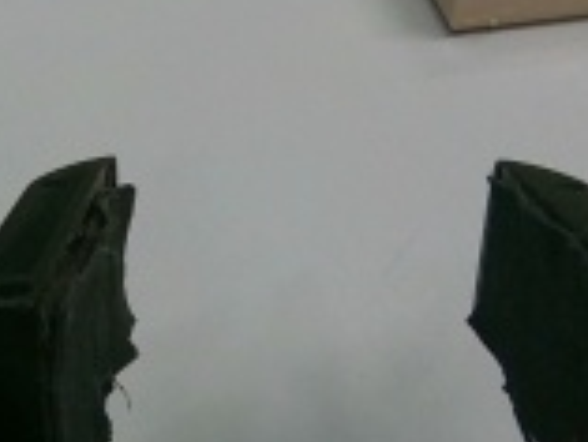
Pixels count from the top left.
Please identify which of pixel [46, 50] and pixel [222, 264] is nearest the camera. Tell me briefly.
Pixel [222, 264].

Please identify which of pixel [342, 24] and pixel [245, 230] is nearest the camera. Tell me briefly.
Pixel [245, 230].

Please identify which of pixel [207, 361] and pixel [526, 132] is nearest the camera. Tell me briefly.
Pixel [207, 361].

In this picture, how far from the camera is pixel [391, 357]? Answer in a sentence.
It's roughly 19.0 centimetres from the lens.

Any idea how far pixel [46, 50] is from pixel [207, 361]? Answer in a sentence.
They're about 13.0 centimetres apart.

